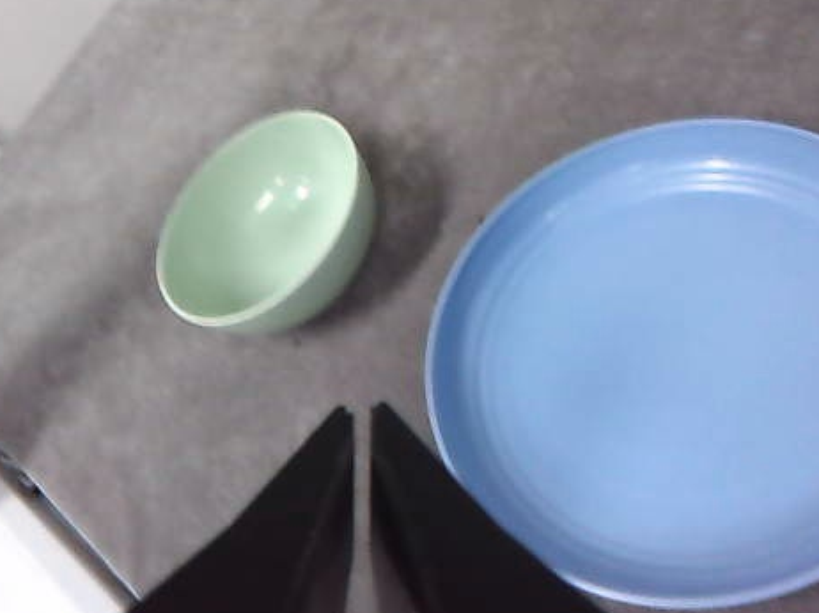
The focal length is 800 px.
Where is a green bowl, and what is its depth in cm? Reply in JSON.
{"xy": [266, 229], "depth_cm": 49.7}
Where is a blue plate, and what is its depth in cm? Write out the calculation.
Pixel: (669, 349)
Edges: (669, 124), (669, 606)
Span in the image = 606 − 124 = 482 px
Actual span ≈ 19.5 cm
Depth = focal length × actual span ÷ span in the image = 800 × 19.5 ÷ 482 = 32.4 cm
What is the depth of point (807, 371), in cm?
29.3
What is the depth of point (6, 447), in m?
0.53
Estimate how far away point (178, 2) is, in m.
0.73
